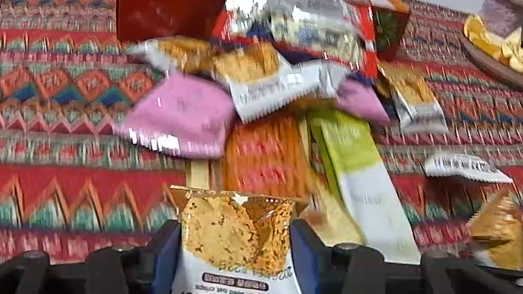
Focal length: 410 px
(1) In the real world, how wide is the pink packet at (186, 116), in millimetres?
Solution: 62 millimetres
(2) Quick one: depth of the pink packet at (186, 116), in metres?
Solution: 0.26 metres
